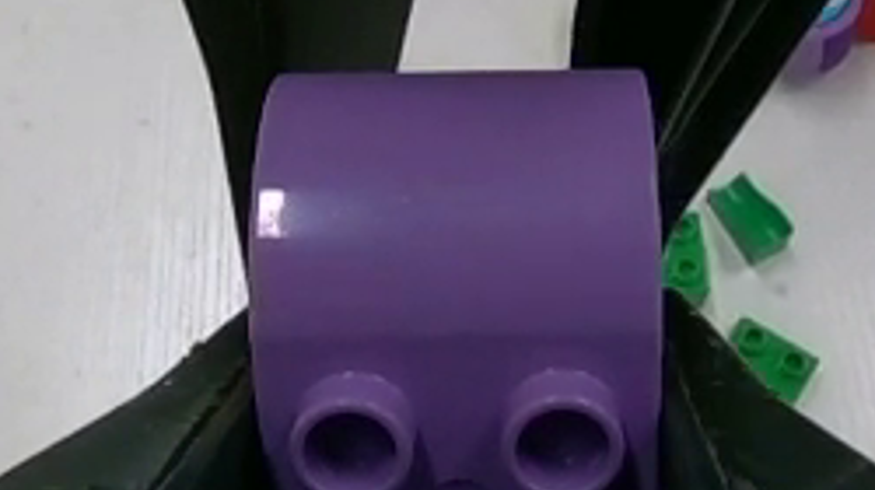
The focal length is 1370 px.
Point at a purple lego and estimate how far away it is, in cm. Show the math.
Location: (456, 232)
Edges: (257, 404), (659, 404)
Apparent size = 659 - 257 = 402 px
Actual size: about 3.1 cm
Distance from the camera = focal length * actual size / apparent size = 1370 * 3.1 / 402 = 10.6 cm
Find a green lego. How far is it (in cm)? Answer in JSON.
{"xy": [743, 208], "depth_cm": 50.0}
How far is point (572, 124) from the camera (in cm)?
11.1
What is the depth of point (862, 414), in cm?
47.9
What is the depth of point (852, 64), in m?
0.54
